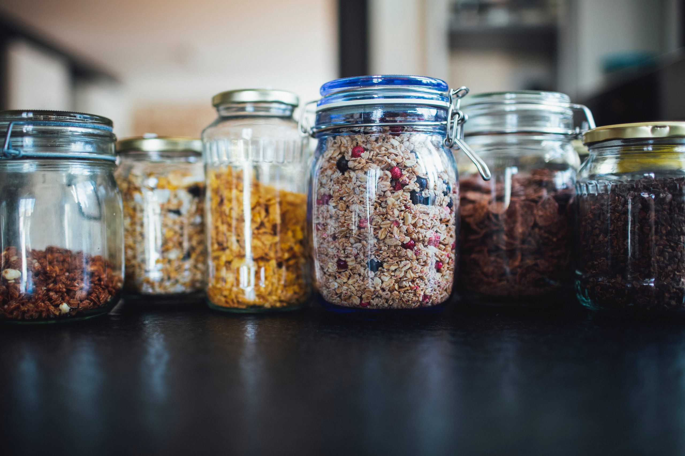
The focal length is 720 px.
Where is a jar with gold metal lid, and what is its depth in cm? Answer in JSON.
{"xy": [162, 216], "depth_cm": 58.2}
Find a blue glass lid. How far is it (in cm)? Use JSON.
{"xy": [383, 91], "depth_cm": 51.2}
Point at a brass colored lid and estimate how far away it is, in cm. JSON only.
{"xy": [255, 96], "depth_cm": 55.1}
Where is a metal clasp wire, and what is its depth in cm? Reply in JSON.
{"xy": [459, 131], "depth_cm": 56.0}
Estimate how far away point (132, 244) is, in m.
0.584
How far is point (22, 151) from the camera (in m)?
0.507
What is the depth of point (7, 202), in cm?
51.2
